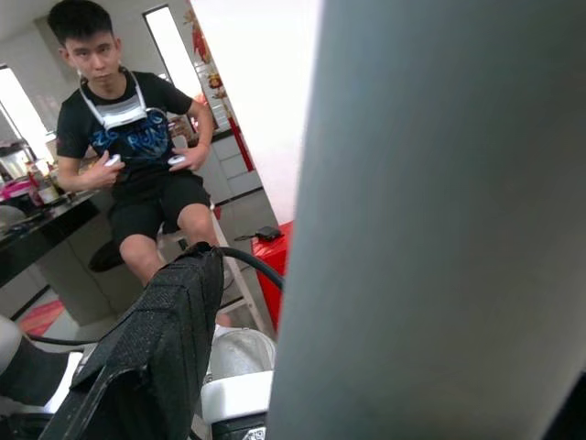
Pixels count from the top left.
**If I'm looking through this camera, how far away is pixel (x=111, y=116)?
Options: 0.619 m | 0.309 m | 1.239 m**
1.239 m

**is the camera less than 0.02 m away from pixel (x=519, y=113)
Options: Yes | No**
No

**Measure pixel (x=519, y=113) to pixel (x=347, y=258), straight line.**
0.020 m

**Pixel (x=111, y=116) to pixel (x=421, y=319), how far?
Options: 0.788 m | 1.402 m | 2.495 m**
1.402 m

